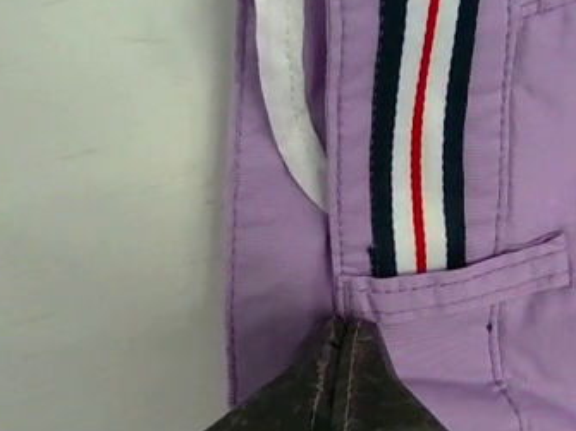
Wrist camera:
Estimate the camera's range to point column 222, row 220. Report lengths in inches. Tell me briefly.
Around 5.3 in.
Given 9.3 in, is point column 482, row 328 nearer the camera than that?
yes
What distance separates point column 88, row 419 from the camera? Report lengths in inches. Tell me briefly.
5.7 in, roughly.
